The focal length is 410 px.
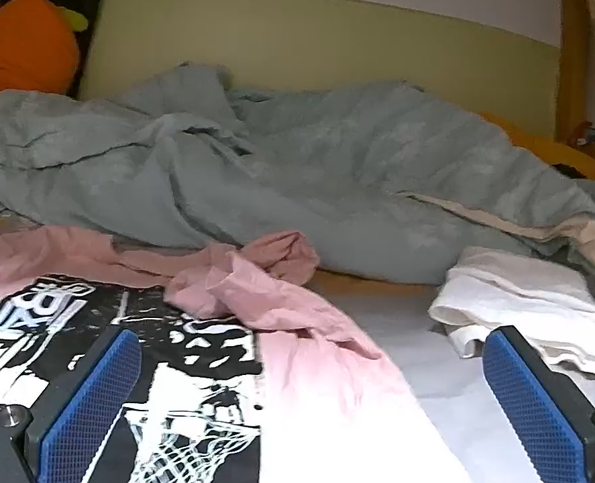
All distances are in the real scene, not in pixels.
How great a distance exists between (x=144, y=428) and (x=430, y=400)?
18.5 centimetres

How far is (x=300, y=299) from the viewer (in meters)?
0.33

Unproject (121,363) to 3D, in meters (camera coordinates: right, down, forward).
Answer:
(-0.047, 0.033, 0.100)

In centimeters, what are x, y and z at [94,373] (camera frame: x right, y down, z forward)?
(-4.8, 3.2, 8.6)

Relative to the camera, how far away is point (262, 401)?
0.800ft

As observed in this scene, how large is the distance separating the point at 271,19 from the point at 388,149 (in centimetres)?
55.3

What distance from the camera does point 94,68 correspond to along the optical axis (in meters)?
0.99

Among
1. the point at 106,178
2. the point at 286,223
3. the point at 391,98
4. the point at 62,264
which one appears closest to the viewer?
the point at 62,264

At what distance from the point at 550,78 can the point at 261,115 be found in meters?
0.95

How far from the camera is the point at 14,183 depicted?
1.875 feet

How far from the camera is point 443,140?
0.73m

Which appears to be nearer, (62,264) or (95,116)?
(62,264)

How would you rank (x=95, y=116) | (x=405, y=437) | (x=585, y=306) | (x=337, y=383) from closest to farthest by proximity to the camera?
(x=405, y=437) < (x=337, y=383) < (x=585, y=306) < (x=95, y=116)

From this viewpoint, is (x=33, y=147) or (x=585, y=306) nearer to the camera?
(x=585, y=306)

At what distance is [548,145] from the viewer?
0.94 m

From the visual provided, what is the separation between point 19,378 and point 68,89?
991 mm

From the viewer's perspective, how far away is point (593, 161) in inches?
33.06

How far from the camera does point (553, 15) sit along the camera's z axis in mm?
1018

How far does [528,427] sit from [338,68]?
109.1cm

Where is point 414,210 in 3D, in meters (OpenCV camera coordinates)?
(0.161, -0.041, 0.553)

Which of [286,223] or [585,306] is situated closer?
[585,306]

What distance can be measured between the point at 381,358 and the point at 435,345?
0.07 metres

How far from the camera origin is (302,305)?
0.33m
